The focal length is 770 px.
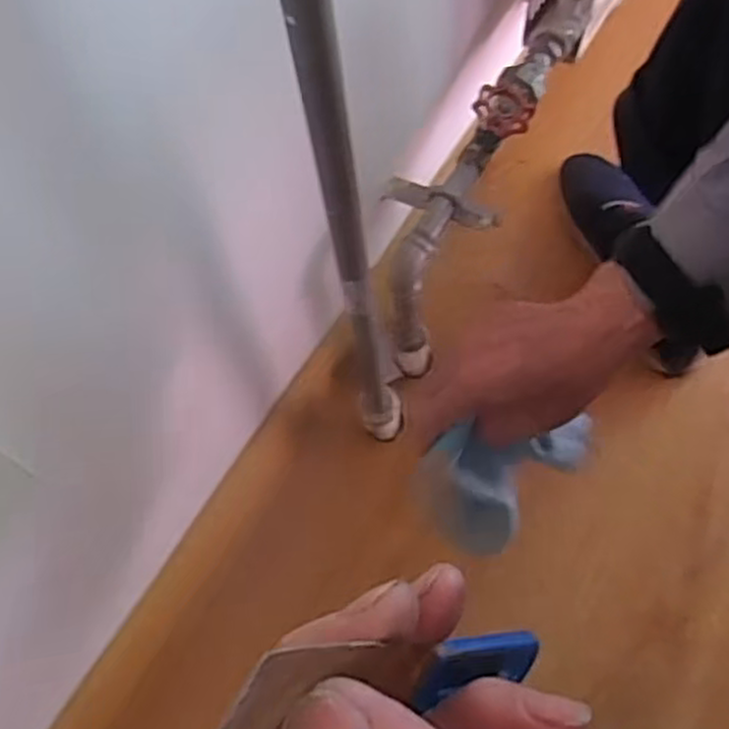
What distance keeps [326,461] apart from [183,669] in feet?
0.72

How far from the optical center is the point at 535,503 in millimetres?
743

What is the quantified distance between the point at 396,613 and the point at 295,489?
1.877ft

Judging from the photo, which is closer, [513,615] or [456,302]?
[513,615]

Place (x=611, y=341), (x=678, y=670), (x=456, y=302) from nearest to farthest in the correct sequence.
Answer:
(x=611, y=341) → (x=678, y=670) → (x=456, y=302)

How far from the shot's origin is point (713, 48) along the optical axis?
546 mm

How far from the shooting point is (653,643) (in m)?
0.69

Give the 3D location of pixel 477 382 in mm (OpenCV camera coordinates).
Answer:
(66, 8, 444)

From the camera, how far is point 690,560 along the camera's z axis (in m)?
0.71

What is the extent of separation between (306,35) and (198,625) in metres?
0.57

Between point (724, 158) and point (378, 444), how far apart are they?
457 mm

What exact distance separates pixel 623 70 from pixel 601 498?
1.07m

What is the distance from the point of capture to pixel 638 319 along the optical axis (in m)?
0.41

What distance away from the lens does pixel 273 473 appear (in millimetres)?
705

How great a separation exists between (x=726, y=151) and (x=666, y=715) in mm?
488

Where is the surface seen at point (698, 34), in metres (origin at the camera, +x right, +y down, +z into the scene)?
(0.253, -0.251, 0.551)

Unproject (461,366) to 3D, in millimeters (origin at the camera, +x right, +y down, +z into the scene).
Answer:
(58, -1, 451)

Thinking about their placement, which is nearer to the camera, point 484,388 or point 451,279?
point 484,388

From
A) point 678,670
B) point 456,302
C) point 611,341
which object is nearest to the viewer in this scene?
point 611,341

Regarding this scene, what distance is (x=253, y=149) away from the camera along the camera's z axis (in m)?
0.50

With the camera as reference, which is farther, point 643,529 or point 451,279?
point 451,279

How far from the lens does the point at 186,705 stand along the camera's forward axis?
0.74 m

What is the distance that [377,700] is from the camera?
0.483 ft
